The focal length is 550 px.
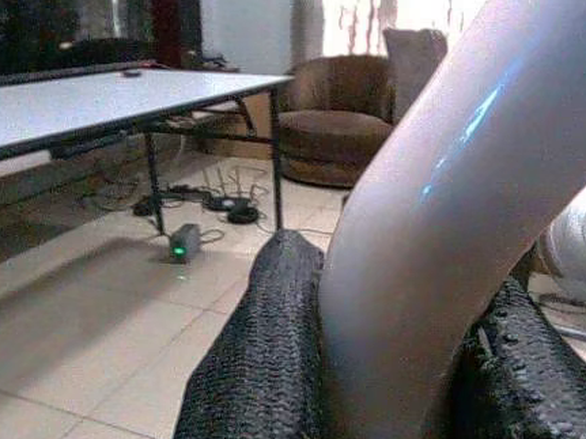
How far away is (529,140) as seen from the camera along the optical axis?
60 millimetres

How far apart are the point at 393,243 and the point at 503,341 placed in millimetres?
18

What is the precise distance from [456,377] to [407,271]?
0.02 meters

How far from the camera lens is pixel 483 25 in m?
0.07

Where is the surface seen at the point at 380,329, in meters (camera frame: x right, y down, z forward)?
(0.011, 0.013, 0.066)

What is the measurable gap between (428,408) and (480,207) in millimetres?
27

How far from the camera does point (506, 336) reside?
0.214 feet

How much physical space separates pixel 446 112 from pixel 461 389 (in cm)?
3.4

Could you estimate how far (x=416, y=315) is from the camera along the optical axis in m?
0.07

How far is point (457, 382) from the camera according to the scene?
68mm

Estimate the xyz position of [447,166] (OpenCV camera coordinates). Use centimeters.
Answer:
(1.8, -0.6, 6.2)

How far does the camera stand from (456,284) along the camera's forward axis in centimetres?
6.3

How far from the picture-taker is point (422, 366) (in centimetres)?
6.6

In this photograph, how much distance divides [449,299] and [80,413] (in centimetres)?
130.7

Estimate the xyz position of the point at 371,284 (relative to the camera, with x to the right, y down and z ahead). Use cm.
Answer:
(1.0, 0.8, 6.6)

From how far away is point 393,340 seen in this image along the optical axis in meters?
0.07

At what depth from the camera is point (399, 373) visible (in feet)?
0.22
